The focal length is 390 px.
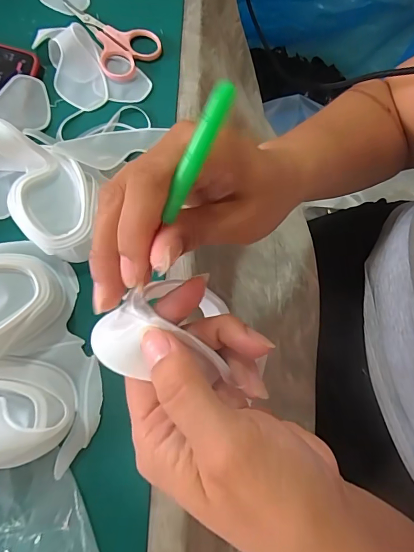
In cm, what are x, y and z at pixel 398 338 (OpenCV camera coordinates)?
(15.6, 4.8, 31.6)

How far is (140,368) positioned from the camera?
0.183 metres

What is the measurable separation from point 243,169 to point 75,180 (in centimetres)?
16.0

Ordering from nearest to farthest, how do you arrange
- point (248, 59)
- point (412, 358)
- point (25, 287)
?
point (25, 287), point (412, 358), point (248, 59)

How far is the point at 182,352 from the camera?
17.5 centimetres

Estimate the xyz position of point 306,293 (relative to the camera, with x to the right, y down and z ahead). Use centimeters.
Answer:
(10.1, 1.4, 38.9)

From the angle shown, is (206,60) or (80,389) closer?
(80,389)

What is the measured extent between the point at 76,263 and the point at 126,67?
0.585ft

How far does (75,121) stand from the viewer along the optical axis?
0.319 metres

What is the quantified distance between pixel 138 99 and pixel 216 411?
265 mm

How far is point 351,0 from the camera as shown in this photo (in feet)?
2.684

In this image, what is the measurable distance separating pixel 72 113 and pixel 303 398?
0.328 metres

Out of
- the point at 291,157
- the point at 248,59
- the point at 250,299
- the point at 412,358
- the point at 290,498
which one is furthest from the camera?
the point at 248,59

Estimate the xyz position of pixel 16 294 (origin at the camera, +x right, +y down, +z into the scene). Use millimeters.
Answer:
(-119, 8, 263)

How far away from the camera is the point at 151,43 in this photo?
0.326 meters

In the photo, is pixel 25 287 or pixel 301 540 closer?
pixel 301 540

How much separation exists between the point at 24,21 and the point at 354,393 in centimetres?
66.1

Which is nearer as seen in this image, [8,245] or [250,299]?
[8,245]

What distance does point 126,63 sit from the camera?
1.059ft

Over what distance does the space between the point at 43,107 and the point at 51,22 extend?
9.6 cm

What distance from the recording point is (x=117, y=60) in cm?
32.4

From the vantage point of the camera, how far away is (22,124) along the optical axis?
31.0 cm

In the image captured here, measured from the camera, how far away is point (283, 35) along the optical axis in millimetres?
1012
